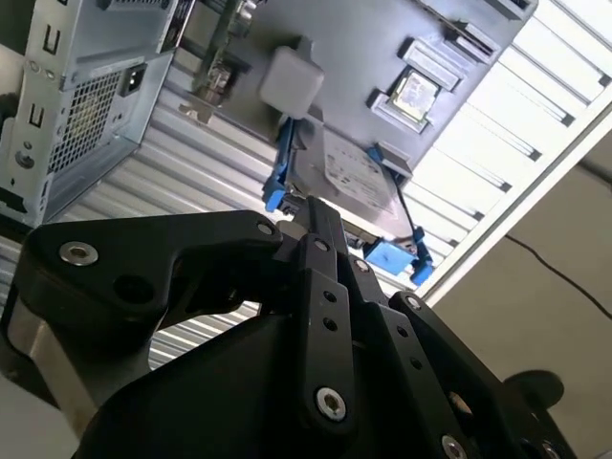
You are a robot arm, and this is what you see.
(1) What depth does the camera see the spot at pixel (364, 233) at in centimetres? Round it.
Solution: 23
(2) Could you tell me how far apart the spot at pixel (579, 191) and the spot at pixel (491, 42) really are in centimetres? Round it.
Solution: 120
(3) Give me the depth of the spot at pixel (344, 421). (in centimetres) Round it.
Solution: 6
